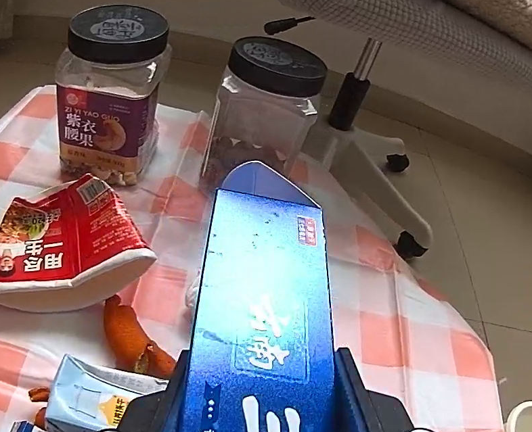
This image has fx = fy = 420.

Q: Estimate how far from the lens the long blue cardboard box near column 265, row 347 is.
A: Approximately 10.7 cm
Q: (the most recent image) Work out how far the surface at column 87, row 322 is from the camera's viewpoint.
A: Approximately 30.8 cm
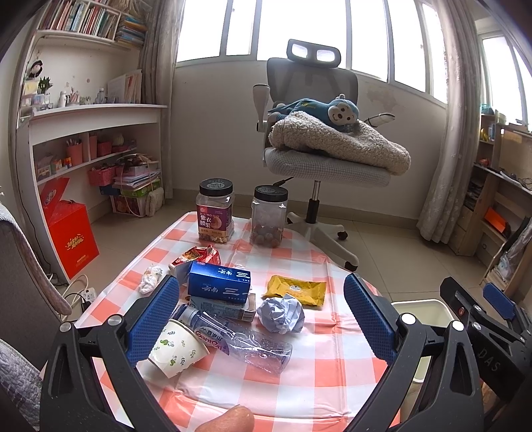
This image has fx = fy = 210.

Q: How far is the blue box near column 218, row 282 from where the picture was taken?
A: Approximately 32.0 cm
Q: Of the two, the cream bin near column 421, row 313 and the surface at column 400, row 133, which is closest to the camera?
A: The cream bin near column 421, row 313
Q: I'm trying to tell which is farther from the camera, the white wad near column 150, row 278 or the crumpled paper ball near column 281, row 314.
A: The white wad
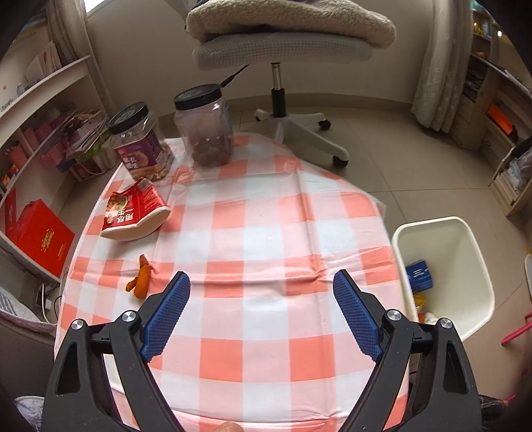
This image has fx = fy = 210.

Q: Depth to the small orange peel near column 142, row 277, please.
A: Approximately 26.3 cm
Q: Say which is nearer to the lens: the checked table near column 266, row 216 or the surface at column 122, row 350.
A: The surface at column 122, row 350
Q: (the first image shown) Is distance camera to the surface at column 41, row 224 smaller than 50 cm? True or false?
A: True
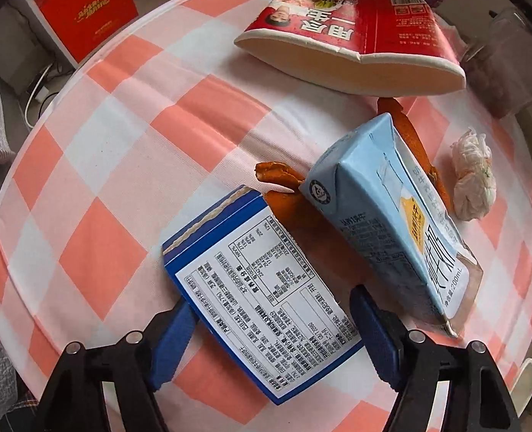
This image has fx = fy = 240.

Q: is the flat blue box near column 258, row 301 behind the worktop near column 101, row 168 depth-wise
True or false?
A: False
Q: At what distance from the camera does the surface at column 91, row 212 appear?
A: Approximately 12.1 cm
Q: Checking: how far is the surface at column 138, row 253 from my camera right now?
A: Approximately 12.0 cm
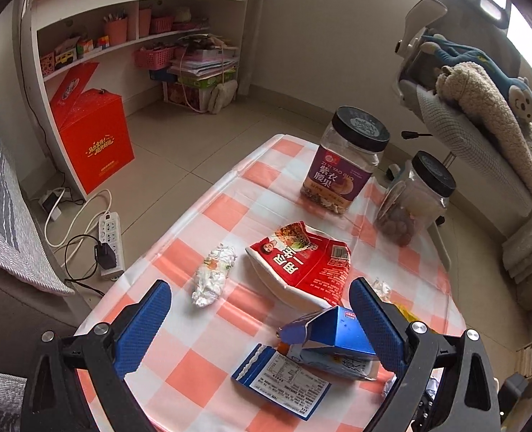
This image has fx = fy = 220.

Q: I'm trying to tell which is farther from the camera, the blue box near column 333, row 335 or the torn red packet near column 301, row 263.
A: The torn red packet
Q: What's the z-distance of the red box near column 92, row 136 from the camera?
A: Approximately 53.8 cm
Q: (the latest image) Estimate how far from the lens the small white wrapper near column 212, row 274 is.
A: Approximately 25.9 cm
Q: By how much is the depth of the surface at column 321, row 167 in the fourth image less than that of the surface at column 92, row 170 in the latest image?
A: 51.6 cm
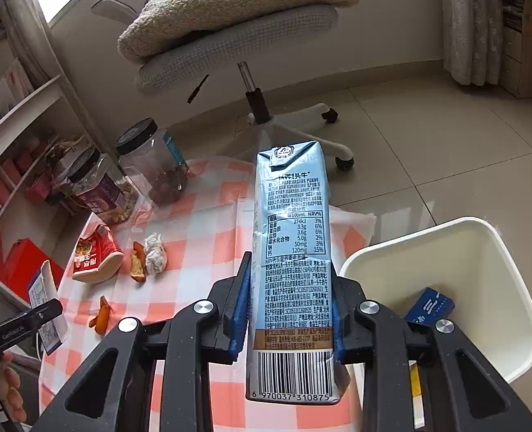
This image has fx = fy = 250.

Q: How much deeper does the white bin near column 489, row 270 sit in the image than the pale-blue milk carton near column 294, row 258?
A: Approximately 14.3 cm
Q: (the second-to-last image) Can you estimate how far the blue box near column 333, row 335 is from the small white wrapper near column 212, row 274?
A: Approximately 15.9 cm
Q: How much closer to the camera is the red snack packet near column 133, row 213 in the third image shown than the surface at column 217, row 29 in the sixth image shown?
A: 7.5 cm
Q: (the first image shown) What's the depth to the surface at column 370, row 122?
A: Approximately 126.5 cm
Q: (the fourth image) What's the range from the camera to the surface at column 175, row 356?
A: Approximately 7.6 cm
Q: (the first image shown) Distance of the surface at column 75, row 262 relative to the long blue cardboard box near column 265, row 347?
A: Approximately 24.3 cm
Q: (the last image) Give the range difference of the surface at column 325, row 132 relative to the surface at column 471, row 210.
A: Approximately 41.1 cm
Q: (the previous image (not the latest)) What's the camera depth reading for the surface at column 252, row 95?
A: Approximately 122.3 cm
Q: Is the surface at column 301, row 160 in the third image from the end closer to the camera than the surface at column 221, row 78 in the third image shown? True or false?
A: True
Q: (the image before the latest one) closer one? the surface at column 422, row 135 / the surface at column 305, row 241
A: The surface at column 305, row 241
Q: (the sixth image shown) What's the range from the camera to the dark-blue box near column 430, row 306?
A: Approximately 34.1 cm
